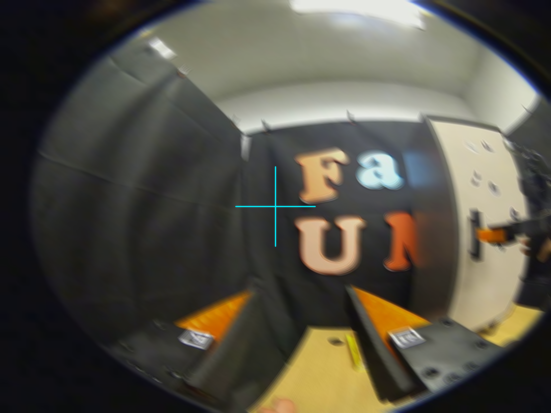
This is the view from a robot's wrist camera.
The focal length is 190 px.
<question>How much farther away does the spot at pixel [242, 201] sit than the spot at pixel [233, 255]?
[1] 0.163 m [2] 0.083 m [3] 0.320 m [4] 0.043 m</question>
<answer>[1]</answer>
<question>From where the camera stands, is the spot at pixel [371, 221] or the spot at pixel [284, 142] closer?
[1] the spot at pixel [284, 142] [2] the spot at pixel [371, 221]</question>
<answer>[2]</answer>
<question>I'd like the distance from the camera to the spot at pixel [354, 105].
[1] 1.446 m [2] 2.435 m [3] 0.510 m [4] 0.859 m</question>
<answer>[1]</answer>
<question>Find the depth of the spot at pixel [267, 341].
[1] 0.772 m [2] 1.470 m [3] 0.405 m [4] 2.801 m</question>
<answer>[1]</answer>
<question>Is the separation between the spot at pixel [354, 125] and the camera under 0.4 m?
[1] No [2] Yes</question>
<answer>[1]</answer>
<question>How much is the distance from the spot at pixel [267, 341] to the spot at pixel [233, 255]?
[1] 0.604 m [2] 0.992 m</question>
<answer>[1]</answer>
